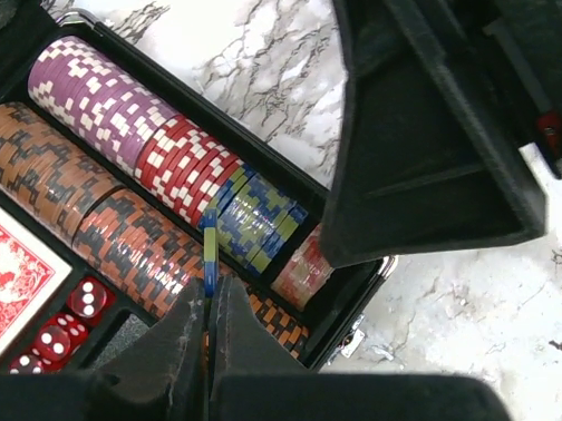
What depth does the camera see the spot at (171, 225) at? 0.220 m
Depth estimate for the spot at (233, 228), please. 0.214 m
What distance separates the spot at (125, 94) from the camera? 0.219 m
